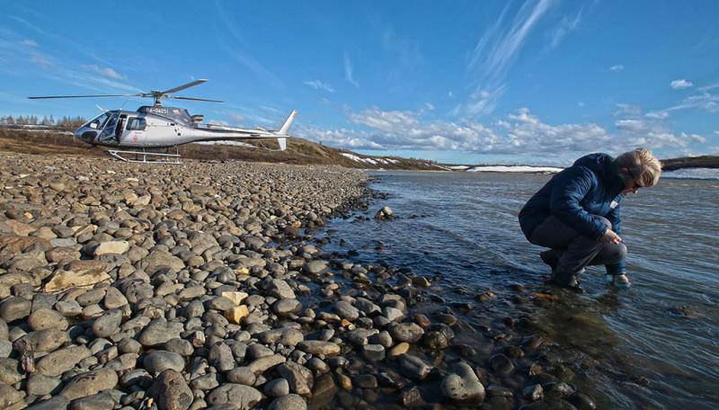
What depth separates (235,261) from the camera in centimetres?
492

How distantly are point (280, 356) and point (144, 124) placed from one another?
18106 mm

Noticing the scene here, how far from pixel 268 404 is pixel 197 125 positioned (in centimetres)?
1943

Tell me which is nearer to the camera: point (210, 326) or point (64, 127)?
point (210, 326)

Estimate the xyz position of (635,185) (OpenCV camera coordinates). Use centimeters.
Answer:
(313, -22, 376)

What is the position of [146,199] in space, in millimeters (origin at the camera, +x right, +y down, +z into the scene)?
(-4660, -128, 7234)

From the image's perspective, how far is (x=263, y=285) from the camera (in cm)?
418

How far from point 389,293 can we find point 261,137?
1947 cm

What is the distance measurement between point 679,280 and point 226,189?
34.9ft

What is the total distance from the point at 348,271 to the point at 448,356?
2343 millimetres

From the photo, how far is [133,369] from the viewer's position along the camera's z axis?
96.3 inches

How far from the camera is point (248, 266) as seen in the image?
4.82m

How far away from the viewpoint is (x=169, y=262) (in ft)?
14.6

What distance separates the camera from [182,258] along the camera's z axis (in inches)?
186

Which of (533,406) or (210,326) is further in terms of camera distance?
(210,326)

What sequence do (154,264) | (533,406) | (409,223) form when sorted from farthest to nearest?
(409,223) → (154,264) → (533,406)

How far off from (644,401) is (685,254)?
6.00 m

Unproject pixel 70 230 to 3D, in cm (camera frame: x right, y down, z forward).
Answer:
(-412, 37, 472)

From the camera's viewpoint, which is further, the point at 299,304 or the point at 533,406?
the point at 299,304

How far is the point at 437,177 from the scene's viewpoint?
59.2 metres

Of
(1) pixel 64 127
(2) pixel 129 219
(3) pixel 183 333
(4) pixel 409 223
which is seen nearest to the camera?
(3) pixel 183 333

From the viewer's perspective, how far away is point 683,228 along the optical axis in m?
9.52

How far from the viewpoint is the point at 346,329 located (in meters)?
3.35
